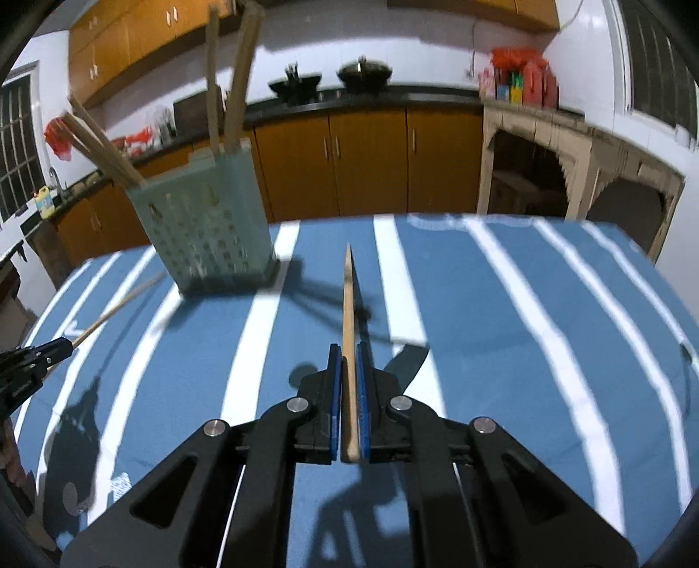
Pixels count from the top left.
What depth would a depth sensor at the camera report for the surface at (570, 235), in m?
0.320 m
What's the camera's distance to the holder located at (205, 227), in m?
0.225 m
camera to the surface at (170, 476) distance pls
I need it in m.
0.044 m
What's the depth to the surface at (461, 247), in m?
0.309 m
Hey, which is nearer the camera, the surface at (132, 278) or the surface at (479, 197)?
the surface at (132, 278)
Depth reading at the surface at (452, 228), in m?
0.344 m
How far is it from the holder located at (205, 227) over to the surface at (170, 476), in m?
0.227 m
